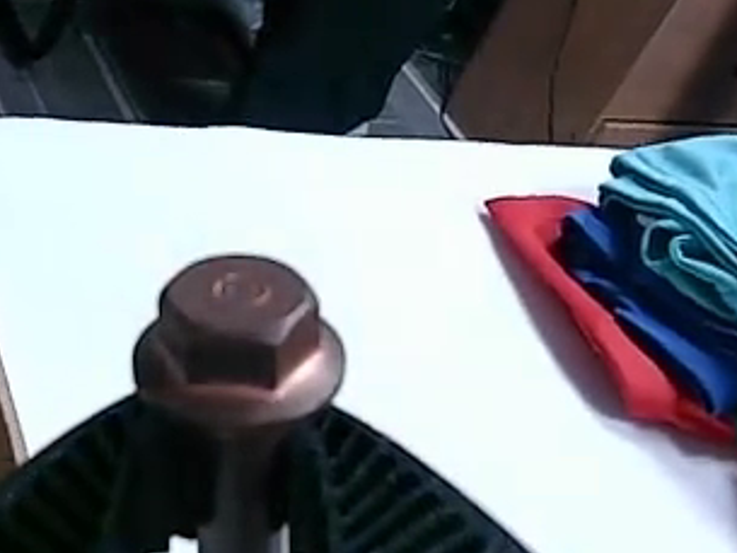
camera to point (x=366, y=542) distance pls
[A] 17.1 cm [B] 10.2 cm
[B] 10.2 cm
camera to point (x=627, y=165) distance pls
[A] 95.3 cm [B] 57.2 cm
[B] 57.2 cm
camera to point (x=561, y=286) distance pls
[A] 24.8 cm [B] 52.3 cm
[B] 52.3 cm
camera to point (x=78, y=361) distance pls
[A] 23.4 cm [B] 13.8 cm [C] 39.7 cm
[C] 39.7 cm
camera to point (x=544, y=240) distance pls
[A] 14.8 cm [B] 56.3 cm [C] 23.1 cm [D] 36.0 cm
[B] 56.3 cm
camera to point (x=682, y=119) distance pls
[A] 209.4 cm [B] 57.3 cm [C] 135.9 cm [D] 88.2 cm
[A] 209.4 cm
